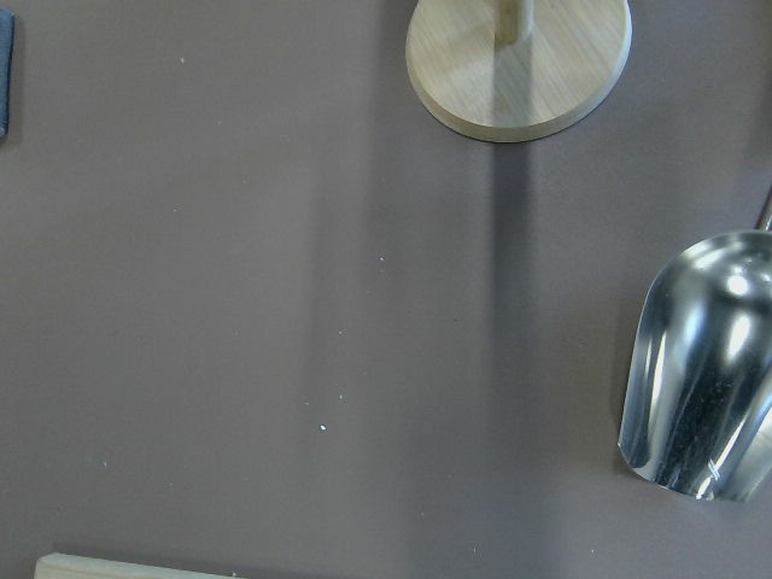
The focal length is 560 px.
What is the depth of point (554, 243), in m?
0.358
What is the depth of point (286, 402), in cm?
37.8
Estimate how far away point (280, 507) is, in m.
0.366
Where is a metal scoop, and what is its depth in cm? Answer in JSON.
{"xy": [695, 434], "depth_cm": 30.2}
